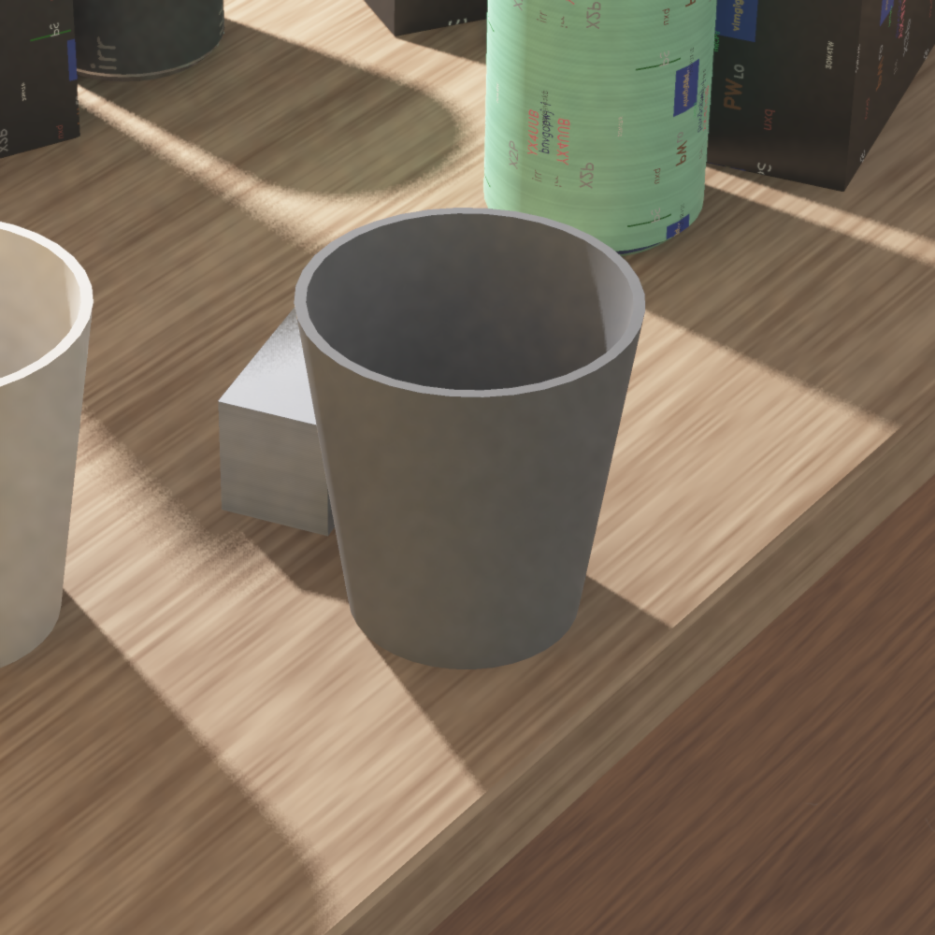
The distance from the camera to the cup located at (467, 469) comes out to 85.0 cm.
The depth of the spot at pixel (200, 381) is 100.9 cm.
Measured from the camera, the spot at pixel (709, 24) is 103.8 cm away.
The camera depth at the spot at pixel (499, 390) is 83.6 cm.
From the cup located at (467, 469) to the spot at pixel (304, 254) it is 23.3 cm.
